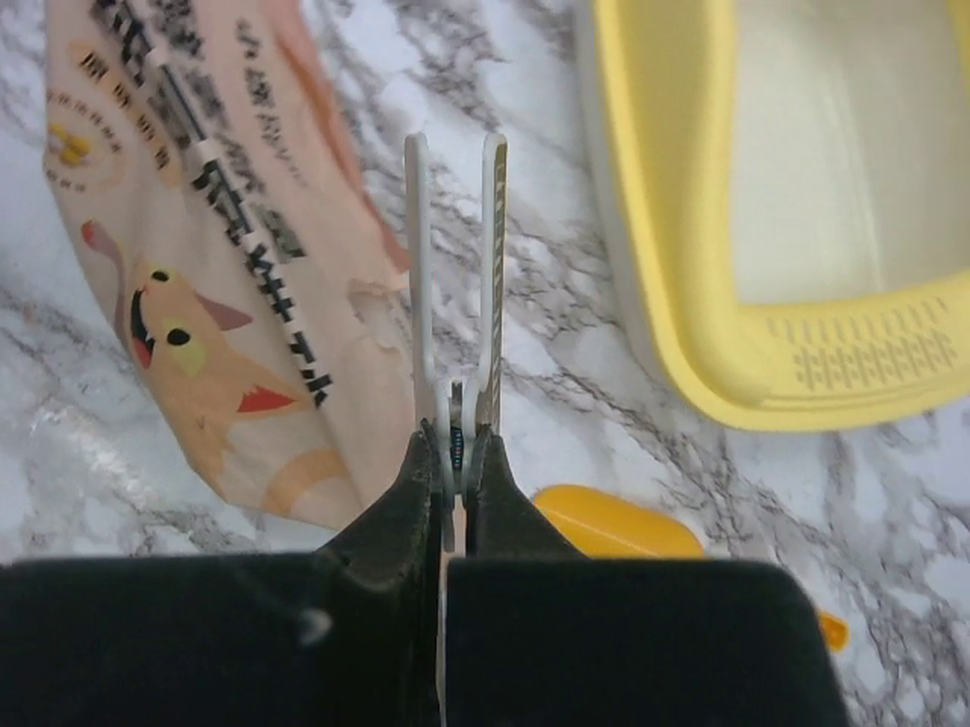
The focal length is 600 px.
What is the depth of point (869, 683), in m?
0.43
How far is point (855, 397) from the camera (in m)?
0.34
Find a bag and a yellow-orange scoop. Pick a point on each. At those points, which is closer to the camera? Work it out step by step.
Bag: at (244, 265), depth ≈ 21.0 cm
Yellow-orange scoop: at (600, 523), depth ≈ 36.7 cm
Depths: 21.0 < 36.7
Closer: bag
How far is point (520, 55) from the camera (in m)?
0.41
